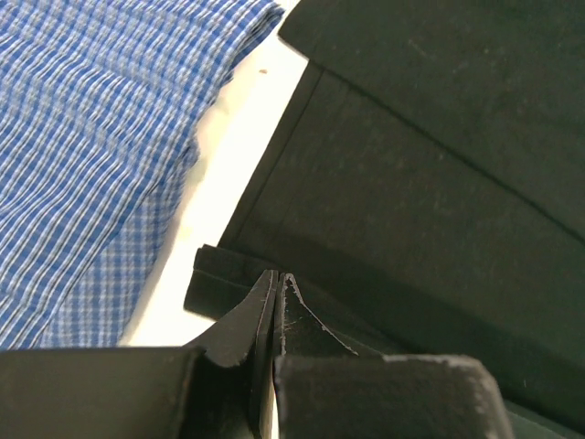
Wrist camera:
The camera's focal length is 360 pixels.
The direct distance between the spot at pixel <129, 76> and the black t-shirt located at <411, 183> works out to 6.4 inches.
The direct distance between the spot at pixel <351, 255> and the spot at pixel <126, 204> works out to 4.9 inches.
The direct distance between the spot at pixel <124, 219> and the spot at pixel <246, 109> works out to 3.6 inches.
